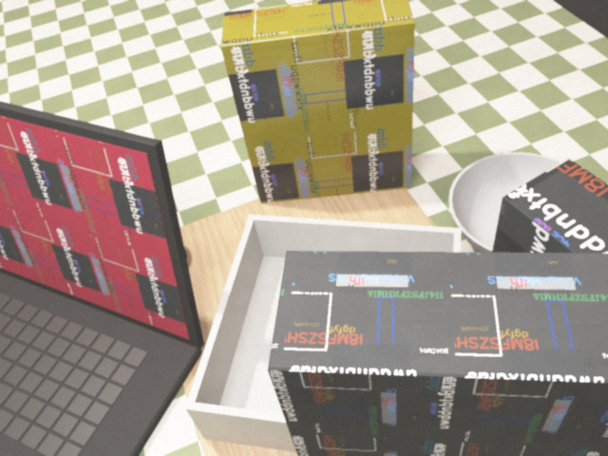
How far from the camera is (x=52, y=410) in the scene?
515 mm

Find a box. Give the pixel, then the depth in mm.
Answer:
[324,95], 556 mm

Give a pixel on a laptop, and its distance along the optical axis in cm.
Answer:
[42,283], 60.0 cm

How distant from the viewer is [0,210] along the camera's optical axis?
0.552m

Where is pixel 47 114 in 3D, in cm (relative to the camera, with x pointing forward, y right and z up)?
(44.7, -19.2, 8.5)

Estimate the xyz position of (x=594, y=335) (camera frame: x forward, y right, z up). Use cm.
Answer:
(21.3, 10.5, -3.9)

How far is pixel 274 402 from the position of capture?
506 millimetres

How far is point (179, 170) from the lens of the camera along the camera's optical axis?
28.33 inches

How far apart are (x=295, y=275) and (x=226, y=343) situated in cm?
28.8

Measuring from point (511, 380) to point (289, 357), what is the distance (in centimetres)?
8.0

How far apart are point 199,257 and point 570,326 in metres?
0.458

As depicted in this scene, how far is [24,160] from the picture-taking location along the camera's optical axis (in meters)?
0.487

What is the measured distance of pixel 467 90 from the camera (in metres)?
0.753

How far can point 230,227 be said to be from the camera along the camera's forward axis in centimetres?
64.8

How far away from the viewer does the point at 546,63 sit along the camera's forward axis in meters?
0.771
